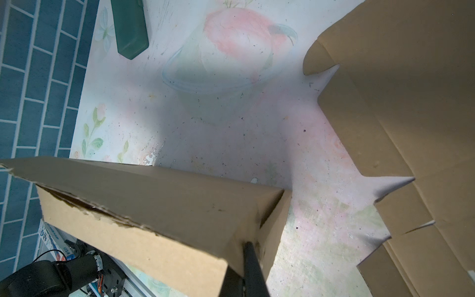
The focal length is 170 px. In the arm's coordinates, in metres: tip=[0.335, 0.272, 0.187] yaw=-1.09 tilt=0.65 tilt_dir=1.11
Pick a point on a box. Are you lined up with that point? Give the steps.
Box: pixel (396, 102)
Where the gripper would land, going straight down: (287, 195)
Error right in the picture ≈ 0.132 m
Error up in the picture ≈ 0.115 m
Picture right, in the arm's axes = (cos(yaw), sin(yaw)) = (cos(-1.09), sin(-1.09)) = (0.462, -0.887)
Picture up, in the arm's axes = (-sin(yaw), cos(yaw)) = (0.887, 0.462)
Move = error right · picture right + error up · picture up = 0.132 · (0.462, -0.887) + 0.115 · (0.887, 0.462) = (0.163, -0.064) m
Goal = tip + move = (0.335, 0.272) + (0.163, -0.064) = (0.498, 0.208) m
Distance to move = √(0.163² + (-0.064)²) = 0.175 m
Lined up (within 0.02 m)? 0.175 ≥ 0.02, so no
